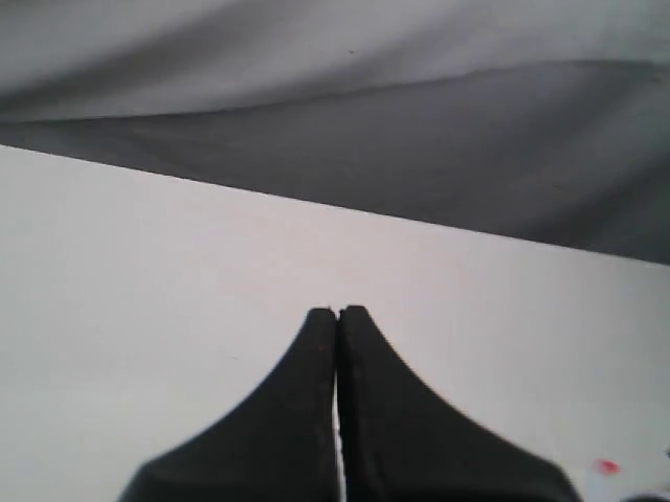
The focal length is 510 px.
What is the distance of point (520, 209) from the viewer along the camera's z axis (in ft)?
3.716

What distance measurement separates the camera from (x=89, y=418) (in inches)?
15.40

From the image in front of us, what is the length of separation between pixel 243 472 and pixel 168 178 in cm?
55.6

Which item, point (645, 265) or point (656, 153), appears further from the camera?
point (656, 153)

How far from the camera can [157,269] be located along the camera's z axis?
19.49 inches

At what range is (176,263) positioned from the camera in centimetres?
50.7

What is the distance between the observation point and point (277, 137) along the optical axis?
887mm

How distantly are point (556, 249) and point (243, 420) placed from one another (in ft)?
2.415

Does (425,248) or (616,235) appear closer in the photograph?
(425,248)

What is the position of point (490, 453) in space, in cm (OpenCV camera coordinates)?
(1.8, 2.6, 6.1)

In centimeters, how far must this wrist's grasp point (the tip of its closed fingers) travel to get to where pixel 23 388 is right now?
36.8

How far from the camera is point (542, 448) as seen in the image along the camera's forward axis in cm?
50.6

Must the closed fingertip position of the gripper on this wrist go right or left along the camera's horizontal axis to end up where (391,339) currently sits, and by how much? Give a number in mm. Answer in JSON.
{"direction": "right", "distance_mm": 58}

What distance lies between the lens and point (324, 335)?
100 millimetres

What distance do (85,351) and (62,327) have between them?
0.097 ft

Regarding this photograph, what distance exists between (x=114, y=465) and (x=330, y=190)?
69.6cm

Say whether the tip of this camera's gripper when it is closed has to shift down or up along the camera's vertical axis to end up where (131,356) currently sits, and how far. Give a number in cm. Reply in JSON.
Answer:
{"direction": "down", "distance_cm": 7.5}

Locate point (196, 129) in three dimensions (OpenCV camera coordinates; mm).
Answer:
(-224, -161, 845)

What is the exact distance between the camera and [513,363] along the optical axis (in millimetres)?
565

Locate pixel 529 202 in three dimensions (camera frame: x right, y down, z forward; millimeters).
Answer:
(423, -55, 1116)

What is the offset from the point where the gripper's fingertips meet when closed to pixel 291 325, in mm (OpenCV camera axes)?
(-42, 64, 383)

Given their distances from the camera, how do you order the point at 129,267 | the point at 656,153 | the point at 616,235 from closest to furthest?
the point at 129,267 → the point at 656,153 → the point at 616,235

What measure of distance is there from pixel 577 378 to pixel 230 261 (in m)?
0.404

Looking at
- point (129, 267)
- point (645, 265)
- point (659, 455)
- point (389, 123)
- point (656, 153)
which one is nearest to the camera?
point (129, 267)

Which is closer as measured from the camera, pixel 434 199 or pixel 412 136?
pixel 412 136

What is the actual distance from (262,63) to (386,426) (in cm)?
75.1

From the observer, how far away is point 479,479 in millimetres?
53
